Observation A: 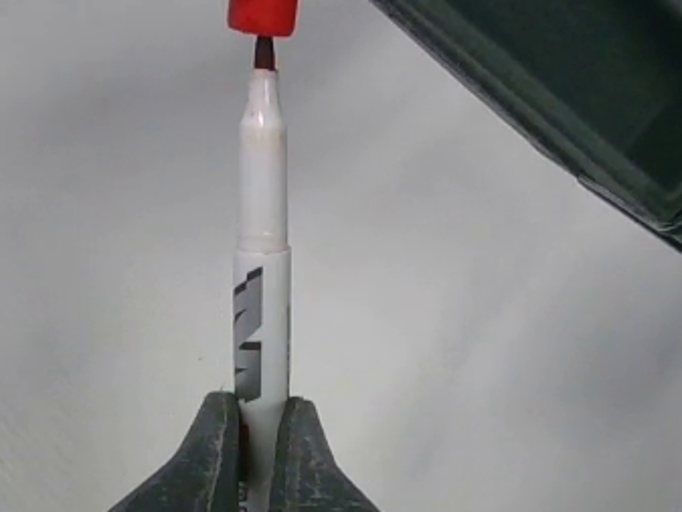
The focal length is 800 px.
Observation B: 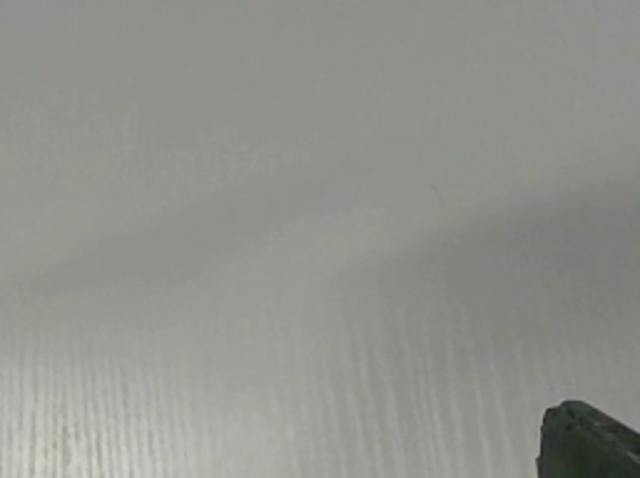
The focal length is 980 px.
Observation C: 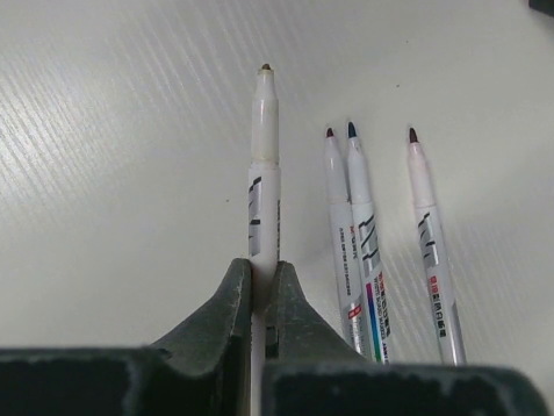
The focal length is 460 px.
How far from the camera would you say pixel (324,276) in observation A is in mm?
369 mm

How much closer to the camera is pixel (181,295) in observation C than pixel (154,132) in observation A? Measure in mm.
167 mm

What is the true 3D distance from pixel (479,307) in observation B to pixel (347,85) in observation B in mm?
89 mm

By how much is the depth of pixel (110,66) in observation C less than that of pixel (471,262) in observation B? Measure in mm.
89 mm

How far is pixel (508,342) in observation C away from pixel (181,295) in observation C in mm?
159 mm

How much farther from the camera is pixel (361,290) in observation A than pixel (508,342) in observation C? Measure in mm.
155 mm

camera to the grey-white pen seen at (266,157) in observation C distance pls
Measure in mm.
140 mm

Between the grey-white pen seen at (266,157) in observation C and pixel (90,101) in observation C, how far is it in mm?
100 mm

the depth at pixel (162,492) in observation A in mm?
94 mm

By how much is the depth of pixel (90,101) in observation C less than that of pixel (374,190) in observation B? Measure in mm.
107 mm

